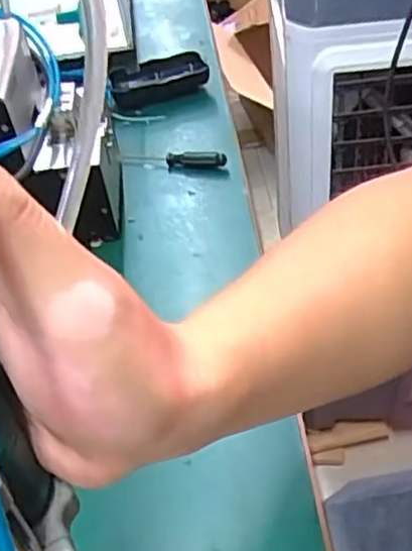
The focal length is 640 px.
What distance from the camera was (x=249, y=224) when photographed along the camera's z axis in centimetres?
57.4

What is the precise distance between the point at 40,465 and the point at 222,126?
20.53 inches

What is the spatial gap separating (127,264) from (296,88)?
28.8cm

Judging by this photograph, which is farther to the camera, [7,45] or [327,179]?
[327,179]

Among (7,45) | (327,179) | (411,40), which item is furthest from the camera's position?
(327,179)

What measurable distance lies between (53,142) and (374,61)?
0.334 m

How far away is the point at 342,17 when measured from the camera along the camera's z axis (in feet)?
2.143

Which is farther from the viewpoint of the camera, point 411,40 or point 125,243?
point 411,40

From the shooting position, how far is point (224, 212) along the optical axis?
58.9cm

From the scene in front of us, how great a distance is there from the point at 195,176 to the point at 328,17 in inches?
8.00

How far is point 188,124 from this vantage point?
0.695m

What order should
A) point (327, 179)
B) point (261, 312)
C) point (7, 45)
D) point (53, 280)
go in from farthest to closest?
point (327, 179), point (7, 45), point (261, 312), point (53, 280)

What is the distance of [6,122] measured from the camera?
0.493m

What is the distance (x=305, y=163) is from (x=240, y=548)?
500 millimetres

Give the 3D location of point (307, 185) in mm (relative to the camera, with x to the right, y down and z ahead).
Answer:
(122, -105, 778)

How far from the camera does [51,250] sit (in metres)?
0.160

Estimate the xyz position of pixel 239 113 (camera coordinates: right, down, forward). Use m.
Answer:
(0.100, -0.464, 1.947)

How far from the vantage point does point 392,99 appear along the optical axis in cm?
69.7

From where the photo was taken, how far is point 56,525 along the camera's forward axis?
0.212 metres

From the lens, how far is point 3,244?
153mm

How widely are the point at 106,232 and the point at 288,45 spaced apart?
0.282 m

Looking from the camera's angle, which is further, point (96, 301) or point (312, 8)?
point (312, 8)

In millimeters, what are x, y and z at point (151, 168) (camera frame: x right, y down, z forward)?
(-53, -103, 655)
